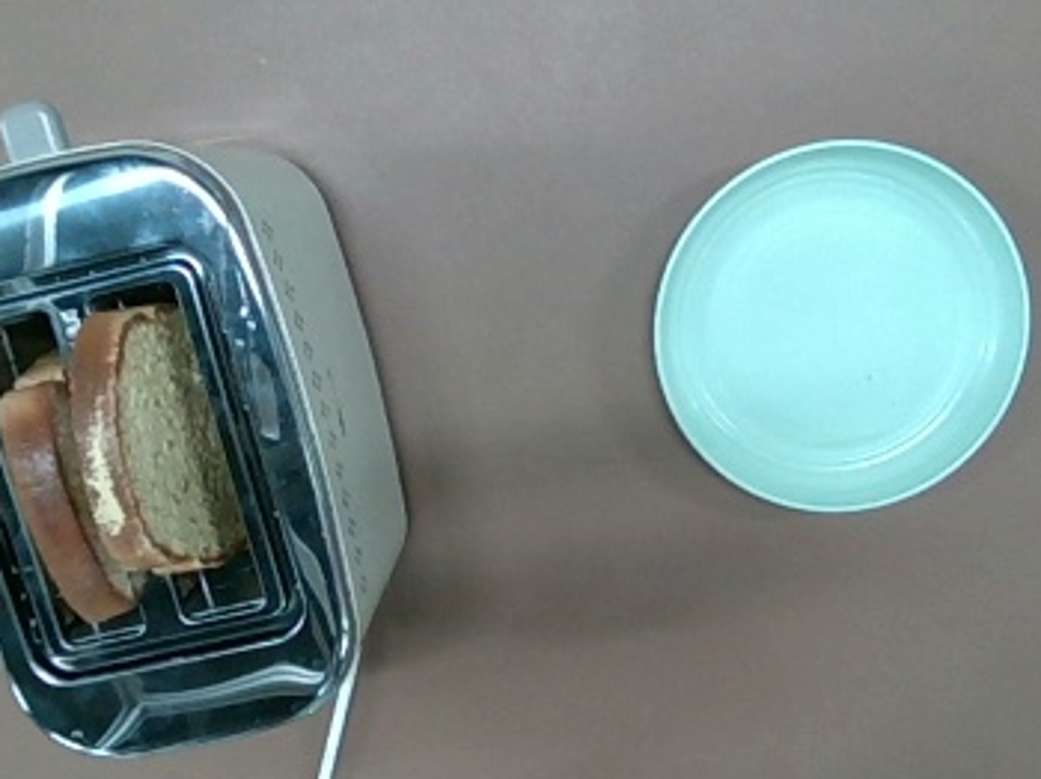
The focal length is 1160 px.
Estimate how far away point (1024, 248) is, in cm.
62.3
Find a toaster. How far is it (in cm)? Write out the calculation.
Location: (221, 233)
Opposite edges: (74, 148), (246, 730)
Size in pixels = √((246 − 74)² + (730 − 148)²) = 607 px
True size ≈ 24.6 cm
Depth = focal length × true size / size in pixels = 1160 × 24.6 / 607 = 47.0 cm
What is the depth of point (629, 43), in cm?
60.5
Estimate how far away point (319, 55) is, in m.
0.609
